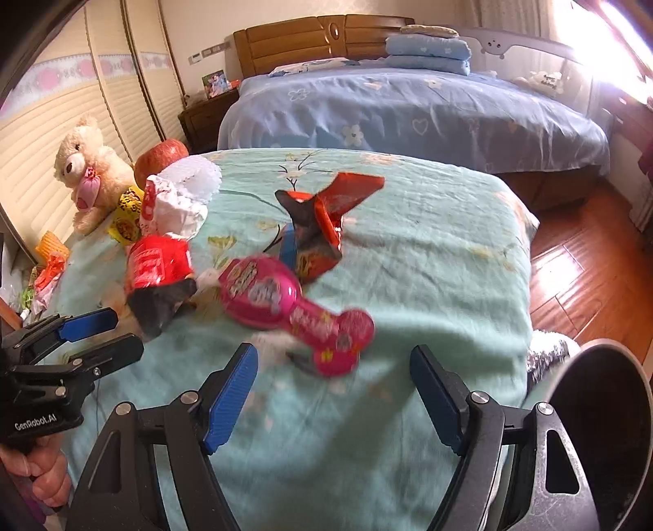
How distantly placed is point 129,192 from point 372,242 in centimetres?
28.7

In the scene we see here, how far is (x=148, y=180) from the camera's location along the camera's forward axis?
0.540ft

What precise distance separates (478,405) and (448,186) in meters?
0.20

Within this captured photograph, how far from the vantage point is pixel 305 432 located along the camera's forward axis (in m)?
0.10

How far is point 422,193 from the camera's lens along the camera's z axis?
0.20 meters

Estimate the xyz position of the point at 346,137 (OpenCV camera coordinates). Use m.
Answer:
(0.027, -0.255, 0.396)

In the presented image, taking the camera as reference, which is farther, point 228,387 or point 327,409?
point 327,409

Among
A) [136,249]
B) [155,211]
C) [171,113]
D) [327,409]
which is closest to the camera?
[327,409]

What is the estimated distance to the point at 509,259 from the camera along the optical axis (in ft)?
0.47

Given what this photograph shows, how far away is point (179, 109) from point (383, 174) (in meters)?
2.28

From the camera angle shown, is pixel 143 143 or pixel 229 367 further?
pixel 143 143

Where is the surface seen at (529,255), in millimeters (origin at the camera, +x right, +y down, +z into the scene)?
(171, -21, 168)

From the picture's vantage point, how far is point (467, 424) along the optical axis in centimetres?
6.2

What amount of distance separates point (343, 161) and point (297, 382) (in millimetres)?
233

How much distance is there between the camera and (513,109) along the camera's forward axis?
42.3 centimetres

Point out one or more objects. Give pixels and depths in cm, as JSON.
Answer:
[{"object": "pink wrapper", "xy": [294, 310], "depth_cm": 13.3}]

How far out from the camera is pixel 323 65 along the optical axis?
1407mm

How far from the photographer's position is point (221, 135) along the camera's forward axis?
0.46m
